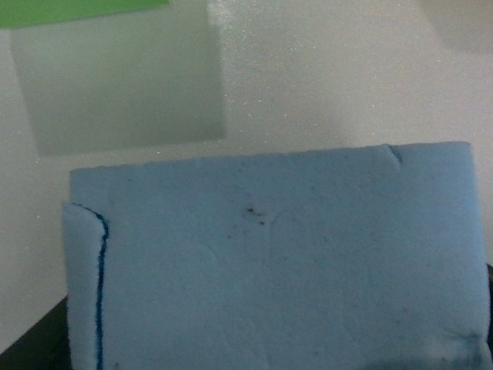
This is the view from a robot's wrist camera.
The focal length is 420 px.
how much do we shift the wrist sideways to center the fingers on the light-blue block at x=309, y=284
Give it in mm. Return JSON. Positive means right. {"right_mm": 3}
